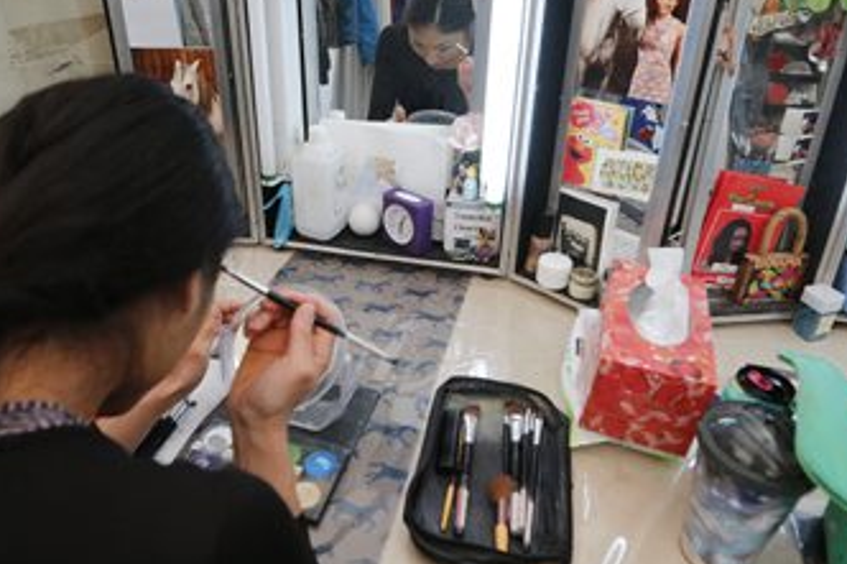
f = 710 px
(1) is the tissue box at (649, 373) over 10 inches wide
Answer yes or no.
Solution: no
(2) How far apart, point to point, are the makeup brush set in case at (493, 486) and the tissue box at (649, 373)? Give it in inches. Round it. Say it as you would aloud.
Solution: seven inches
